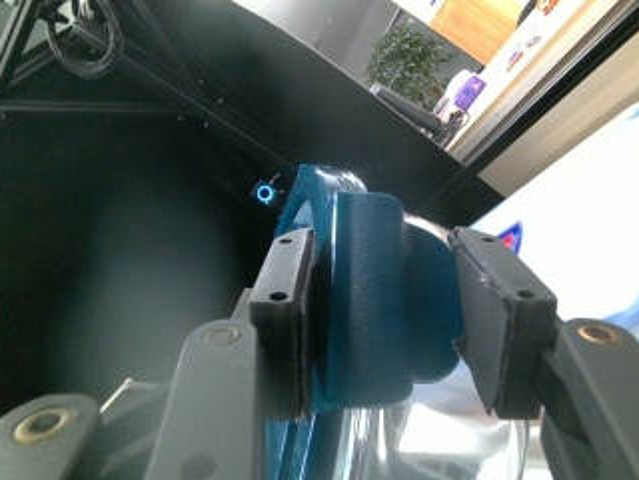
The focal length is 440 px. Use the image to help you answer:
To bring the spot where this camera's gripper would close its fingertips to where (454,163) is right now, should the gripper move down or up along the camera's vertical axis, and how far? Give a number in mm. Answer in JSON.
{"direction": "up", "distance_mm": 242}

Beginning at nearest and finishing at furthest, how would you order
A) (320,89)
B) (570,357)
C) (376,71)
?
1. (570,357)
2. (320,89)
3. (376,71)

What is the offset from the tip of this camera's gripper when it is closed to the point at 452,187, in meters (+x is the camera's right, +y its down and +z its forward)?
(0.390, -0.168, 1.190)

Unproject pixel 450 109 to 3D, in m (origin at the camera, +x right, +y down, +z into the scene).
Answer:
(0.562, -0.561, 1.827)

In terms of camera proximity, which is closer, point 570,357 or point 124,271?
point 570,357

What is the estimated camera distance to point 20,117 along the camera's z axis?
1.387 meters

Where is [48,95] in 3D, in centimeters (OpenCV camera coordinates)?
(-84.9, -45.7, 140.9)

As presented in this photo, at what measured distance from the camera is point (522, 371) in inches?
2.89

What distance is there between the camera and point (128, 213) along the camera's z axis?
1416 millimetres

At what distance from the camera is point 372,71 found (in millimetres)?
4536

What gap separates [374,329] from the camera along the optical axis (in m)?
0.087

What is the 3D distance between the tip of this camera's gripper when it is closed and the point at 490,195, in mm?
1262

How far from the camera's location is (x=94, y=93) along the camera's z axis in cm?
147.0

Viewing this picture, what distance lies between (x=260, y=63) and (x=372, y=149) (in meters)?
0.443

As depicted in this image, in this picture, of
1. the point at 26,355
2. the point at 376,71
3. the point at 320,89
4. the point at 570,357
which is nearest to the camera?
the point at 570,357

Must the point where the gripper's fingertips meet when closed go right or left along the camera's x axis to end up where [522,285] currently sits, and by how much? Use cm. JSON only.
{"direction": "right", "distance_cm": 2.1}

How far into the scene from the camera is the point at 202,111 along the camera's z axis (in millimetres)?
1513

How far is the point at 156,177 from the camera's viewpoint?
58.79 inches

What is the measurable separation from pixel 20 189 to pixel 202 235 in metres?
0.527

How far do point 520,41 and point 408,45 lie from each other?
3.185m

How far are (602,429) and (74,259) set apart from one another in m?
1.453

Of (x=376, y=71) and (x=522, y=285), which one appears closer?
(x=522, y=285)

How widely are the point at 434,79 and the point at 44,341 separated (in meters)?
4.084

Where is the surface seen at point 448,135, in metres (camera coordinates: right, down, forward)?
(0.521, -0.424, 1.723)

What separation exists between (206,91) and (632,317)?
61.85 inches

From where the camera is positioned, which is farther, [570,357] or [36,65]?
[36,65]

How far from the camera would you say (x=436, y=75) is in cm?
427.5
